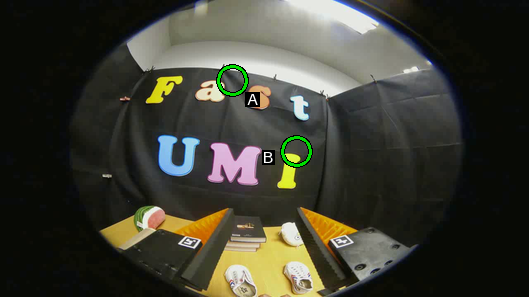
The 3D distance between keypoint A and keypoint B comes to 35.4 inches.
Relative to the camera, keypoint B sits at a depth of 43.2 inches.
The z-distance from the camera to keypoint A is 38.2 inches.
